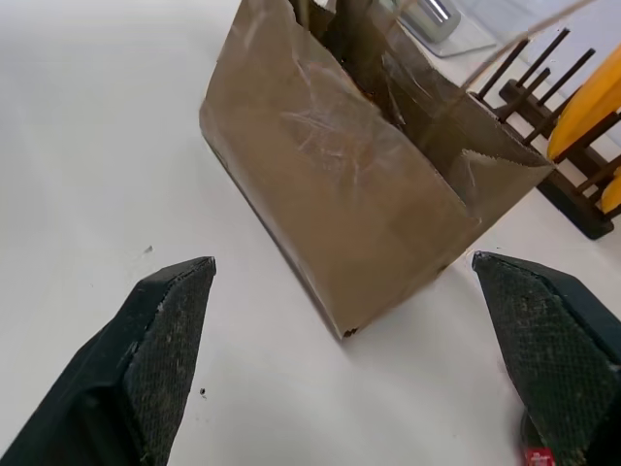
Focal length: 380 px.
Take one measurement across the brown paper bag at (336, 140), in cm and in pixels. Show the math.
Physical size ≈ 13.5 cm
Opposite edges: (258, 213), (425, 59)
Size in pixels = √((425 − 258)² + (213 − 59)²) = 227 px
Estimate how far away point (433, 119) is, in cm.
19.5
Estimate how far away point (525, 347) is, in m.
0.080
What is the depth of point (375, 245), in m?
0.197
